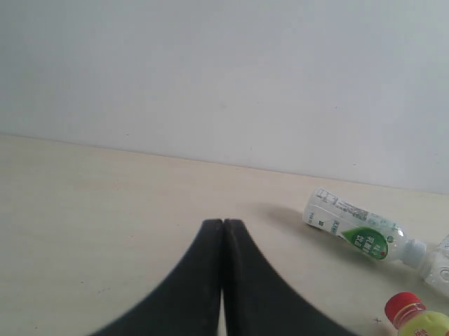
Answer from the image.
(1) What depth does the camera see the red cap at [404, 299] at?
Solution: The camera is 38.0 cm from the red cap at [404, 299].
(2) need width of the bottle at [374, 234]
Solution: I'd put it at 5.8 cm.
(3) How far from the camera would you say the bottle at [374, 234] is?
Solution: Roughly 51.2 cm.
